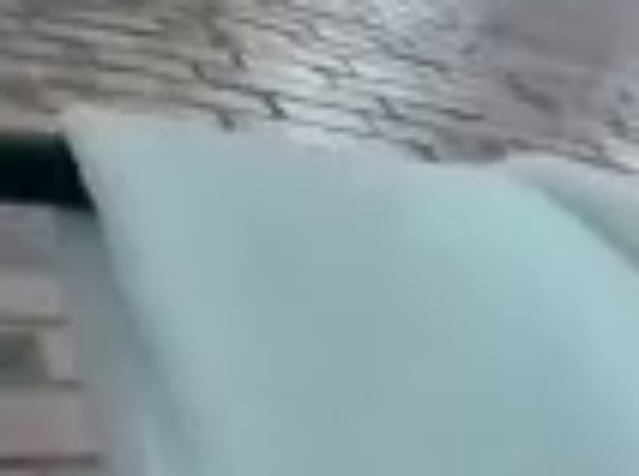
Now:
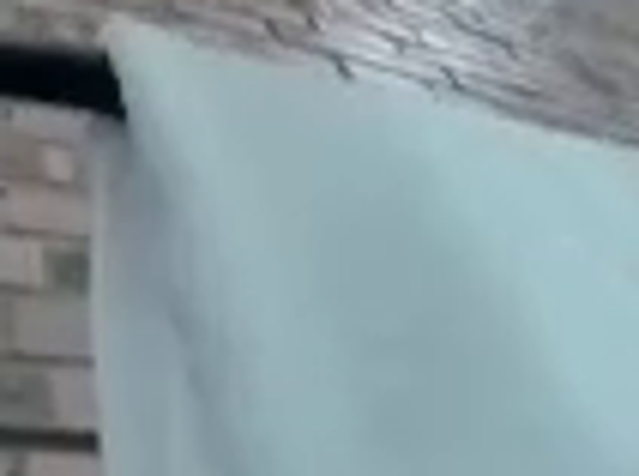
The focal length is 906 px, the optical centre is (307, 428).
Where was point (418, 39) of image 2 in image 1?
[348, 69]
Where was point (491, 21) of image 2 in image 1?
[421, 45]
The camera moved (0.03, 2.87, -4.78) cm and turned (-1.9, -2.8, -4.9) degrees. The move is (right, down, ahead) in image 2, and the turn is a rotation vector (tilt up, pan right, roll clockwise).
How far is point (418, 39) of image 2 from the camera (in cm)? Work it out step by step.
Match in image 1: (348, 69)
Lens distortion: too large to triangulate
Depth ≈ 114.9 cm
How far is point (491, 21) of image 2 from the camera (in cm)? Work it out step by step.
Match in image 1: (421, 45)
Lens distortion: too large to triangulate
Depth ≈ 135.9 cm
